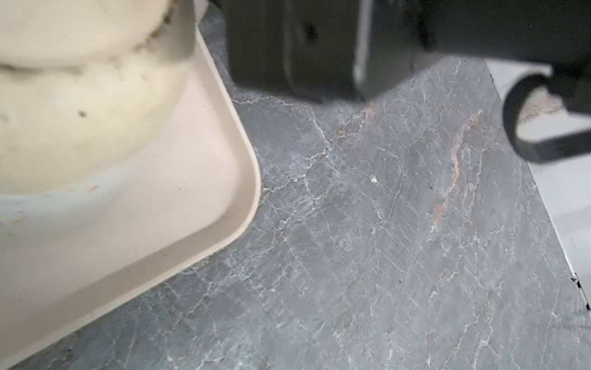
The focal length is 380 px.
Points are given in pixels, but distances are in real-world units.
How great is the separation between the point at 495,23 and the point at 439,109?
0.296m

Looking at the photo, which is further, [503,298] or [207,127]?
[503,298]

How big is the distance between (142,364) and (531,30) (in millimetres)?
165

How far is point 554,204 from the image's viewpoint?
51.2cm

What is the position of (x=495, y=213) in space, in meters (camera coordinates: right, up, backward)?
(0.198, -0.027, -0.358)

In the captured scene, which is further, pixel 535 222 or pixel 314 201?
pixel 535 222

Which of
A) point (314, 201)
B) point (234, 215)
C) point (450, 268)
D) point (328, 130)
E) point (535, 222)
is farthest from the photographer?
point (535, 222)

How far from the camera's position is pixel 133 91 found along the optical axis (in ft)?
0.268

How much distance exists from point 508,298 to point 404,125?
176mm

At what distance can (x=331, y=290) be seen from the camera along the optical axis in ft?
0.714

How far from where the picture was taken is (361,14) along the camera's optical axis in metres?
0.052

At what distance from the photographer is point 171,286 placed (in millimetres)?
169

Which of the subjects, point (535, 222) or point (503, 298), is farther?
point (535, 222)

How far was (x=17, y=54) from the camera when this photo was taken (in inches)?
2.70

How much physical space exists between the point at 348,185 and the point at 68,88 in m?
0.194

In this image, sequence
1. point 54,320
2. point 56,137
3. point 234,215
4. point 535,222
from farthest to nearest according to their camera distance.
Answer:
point 535,222 → point 234,215 → point 54,320 → point 56,137

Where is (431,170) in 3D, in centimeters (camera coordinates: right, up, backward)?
(11.6, 1.2, -31.2)

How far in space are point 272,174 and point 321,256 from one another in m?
0.053

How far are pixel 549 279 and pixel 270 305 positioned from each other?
0.349m

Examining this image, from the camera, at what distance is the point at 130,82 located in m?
0.081

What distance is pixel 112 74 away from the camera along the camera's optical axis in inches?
3.06

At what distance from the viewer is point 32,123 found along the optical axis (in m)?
0.073

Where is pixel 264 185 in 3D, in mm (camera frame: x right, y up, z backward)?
(-16, 0, -211)
